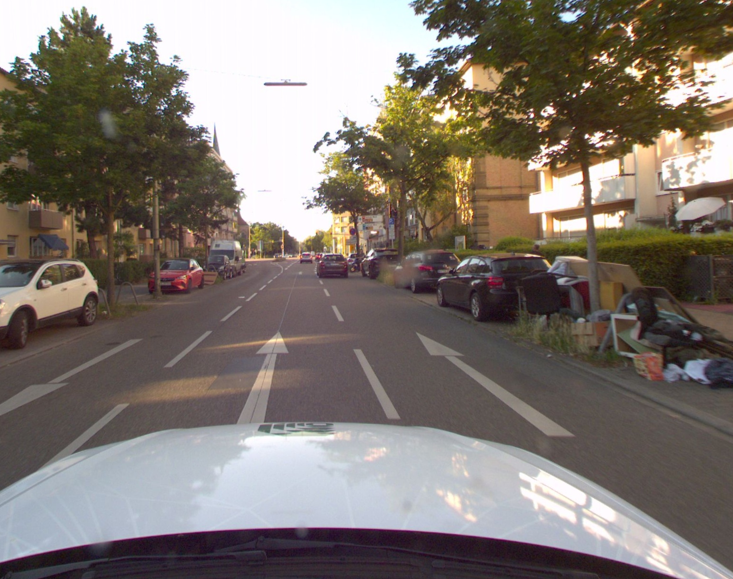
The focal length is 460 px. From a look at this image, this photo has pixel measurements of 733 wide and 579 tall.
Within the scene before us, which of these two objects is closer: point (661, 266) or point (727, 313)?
point (727, 313)

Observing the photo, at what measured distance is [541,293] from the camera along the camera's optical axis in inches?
323

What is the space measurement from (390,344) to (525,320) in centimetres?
270

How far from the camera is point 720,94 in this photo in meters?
6.57

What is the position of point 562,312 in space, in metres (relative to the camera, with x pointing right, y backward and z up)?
(3.06, -8.15, -0.32)

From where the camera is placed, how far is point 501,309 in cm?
1005

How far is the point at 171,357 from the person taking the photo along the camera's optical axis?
678 centimetres

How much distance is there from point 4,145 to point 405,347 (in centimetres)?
1089

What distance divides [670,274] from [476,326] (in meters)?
6.01

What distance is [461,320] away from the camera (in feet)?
35.8

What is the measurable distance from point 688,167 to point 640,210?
14.4 feet

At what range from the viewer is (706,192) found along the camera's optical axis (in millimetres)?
20698

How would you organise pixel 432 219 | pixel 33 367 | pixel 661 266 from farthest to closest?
pixel 432 219
pixel 661 266
pixel 33 367

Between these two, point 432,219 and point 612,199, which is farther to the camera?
point 432,219

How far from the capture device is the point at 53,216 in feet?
85.3

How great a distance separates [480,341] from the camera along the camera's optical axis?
8.42 metres

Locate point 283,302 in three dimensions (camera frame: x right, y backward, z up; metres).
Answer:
(-2.68, -14.22, -0.39)

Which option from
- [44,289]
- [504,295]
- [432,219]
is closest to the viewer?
[44,289]

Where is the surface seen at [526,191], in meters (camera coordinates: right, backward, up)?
(11.63, -36.70, 7.41)

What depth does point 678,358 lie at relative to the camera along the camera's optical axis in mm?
6734

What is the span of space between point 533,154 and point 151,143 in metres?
8.36

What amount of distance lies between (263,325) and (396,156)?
1377 centimetres

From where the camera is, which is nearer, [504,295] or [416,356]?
[416,356]
